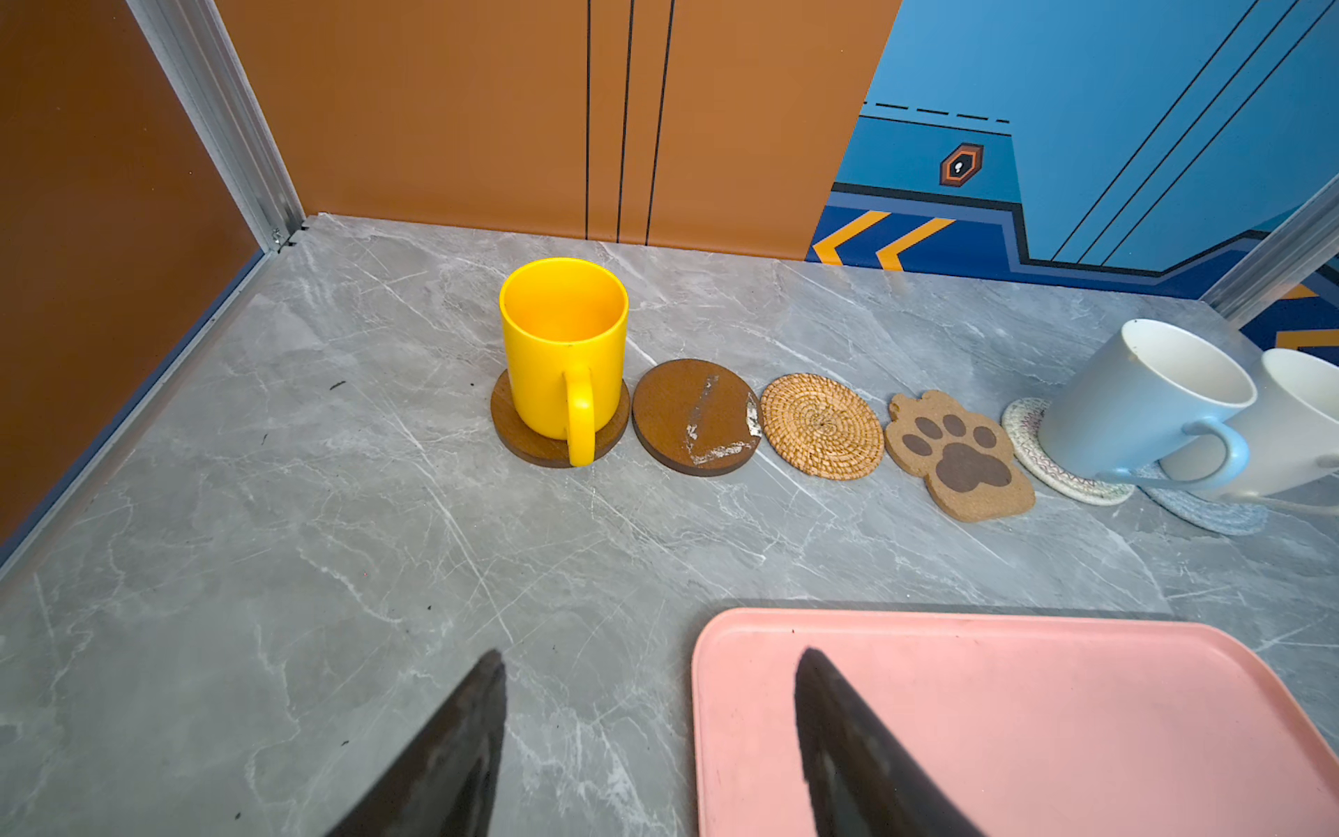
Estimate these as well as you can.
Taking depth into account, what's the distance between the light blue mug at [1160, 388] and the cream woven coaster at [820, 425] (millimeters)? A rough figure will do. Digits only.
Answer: 220
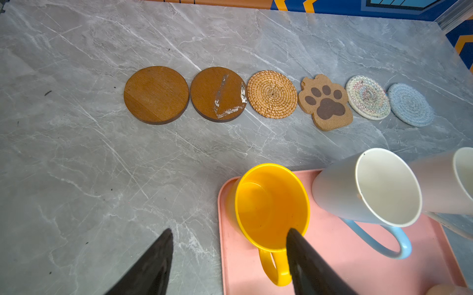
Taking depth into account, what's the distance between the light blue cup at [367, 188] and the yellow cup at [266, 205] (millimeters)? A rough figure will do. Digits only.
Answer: 149
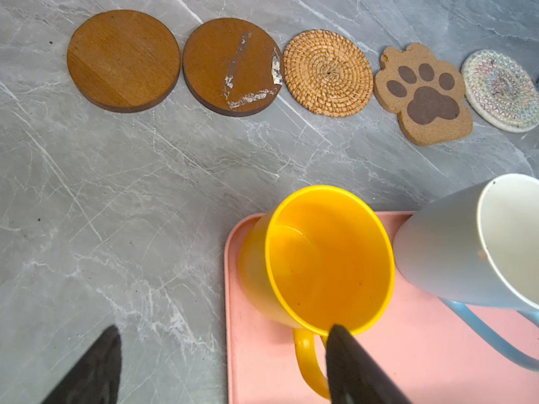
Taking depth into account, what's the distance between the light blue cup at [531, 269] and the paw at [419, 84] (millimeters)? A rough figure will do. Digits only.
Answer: 207
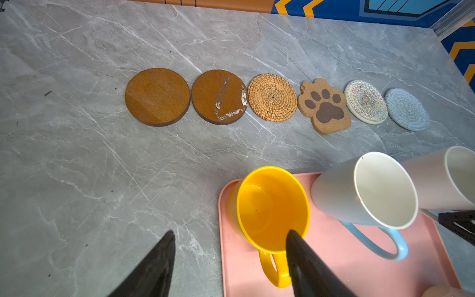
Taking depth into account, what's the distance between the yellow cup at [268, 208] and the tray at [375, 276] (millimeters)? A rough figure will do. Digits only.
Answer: 197
